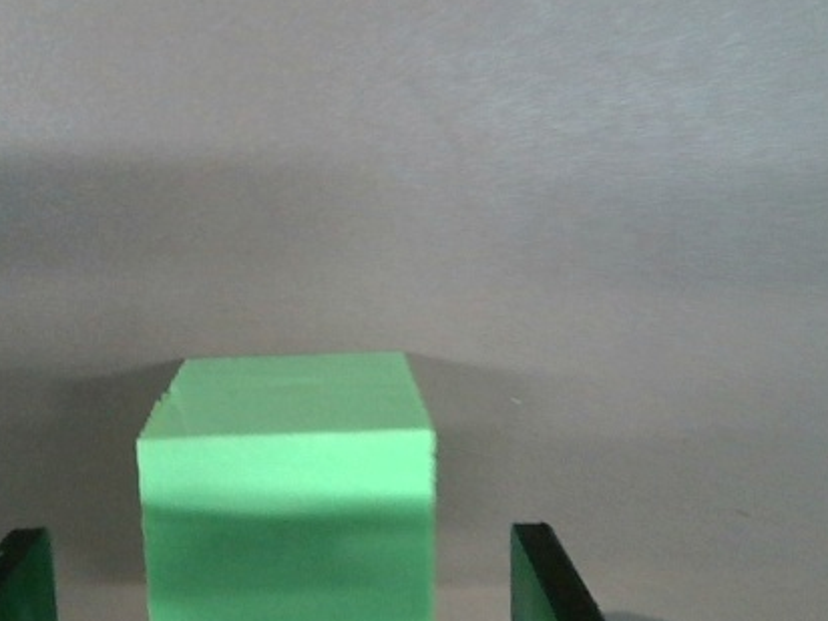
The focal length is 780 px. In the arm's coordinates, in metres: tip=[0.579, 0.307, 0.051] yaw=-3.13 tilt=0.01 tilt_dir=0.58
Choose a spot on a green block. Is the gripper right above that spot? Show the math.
Green block: at (284, 549)
Where the gripper would land: (285, 535)
Gap right in the picture: about 0.000 m
Gap up in the picture: about 0.000 m
Picture right, in the arm's axes = (cos(yaw), sin(yaw)) = (cos(-3.13), sin(-3.13)) = (-1.000, -0.012)
Picture up, in the arm's axes = (-sin(yaw), cos(yaw)) = (0.012, -1.000)
Move = gap right * picture right + gap up * picture up = 0.000 * (-1.000, -0.012) + 0.000 * (0.012, -1.000) = (0.000, 0.000) m
New position = tip + move = (0.579, 0.307) + (0.000, 0.000) = (0.579, 0.307) m
Distance to move = sqrt(0.000^2 + 0.000^2) = 0.000 m
Lined up (within 0.02 m)? 0.000 < 0.02, so yes
